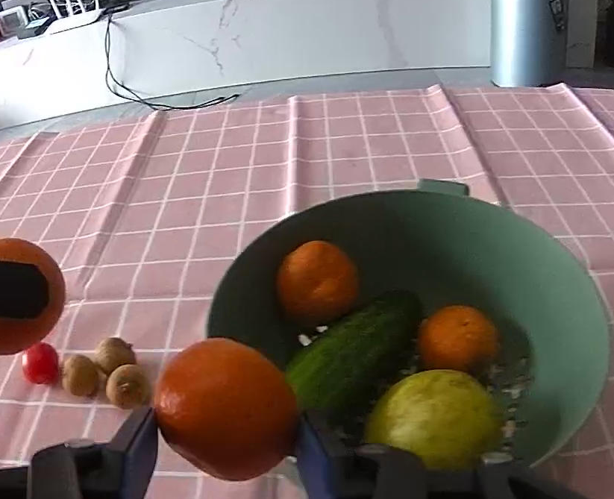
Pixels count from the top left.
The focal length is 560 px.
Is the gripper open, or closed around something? Closed around an orange fruit
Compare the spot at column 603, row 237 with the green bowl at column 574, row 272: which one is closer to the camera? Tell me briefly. Should be the green bowl at column 574, row 272.
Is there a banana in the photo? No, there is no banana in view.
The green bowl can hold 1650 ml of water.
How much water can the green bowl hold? 1650 ml
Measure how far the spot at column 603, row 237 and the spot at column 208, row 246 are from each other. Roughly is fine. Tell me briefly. Approximately 32 cm.
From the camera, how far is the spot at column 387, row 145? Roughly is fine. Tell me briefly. Approximately 54 cm.
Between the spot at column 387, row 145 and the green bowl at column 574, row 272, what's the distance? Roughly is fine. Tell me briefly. roughly 30 cm
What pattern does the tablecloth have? It has a grid of thin white lines on pink.
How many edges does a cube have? A cube has twelve edges.
